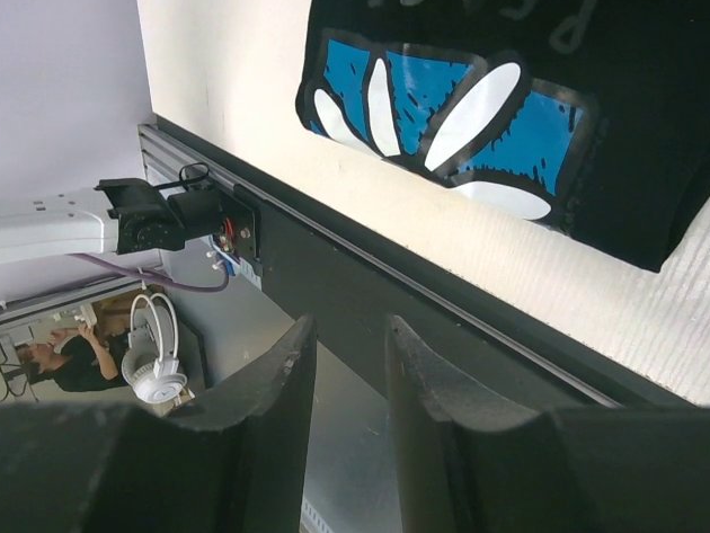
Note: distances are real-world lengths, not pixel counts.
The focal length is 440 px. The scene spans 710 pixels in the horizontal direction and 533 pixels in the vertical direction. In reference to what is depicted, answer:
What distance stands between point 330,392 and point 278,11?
1.340 feet

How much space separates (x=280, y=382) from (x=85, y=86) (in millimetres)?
807

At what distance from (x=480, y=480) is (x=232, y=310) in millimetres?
679

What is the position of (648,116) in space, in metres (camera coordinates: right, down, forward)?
(0.129, -0.066, 0.192)

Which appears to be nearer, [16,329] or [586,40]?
[586,40]

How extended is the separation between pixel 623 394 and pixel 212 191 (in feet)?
1.660

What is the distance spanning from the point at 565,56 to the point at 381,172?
17.7 cm

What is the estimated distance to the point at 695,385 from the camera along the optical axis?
0.235m

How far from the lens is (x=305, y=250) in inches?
18.91

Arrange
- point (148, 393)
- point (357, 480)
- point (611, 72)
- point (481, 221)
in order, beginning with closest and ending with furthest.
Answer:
1. point (611, 72)
2. point (481, 221)
3. point (357, 480)
4. point (148, 393)

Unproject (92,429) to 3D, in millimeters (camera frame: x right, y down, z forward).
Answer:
(-20, 12, 33)

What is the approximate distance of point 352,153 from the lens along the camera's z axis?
0.386m

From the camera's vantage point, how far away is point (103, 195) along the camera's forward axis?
1.618 ft

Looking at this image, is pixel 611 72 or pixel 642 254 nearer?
pixel 611 72

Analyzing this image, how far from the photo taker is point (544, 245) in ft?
0.907

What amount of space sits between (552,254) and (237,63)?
0.392m

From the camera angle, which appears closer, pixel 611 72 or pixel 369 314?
pixel 611 72

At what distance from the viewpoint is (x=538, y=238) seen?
0.915 feet

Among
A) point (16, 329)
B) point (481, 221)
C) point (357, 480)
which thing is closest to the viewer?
point (481, 221)

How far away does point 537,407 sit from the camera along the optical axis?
0.311 m

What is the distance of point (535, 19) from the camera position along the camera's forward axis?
211mm

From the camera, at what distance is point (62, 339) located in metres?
2.520

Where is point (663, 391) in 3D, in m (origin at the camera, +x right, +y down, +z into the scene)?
(0.176, 0.071, 0.248)
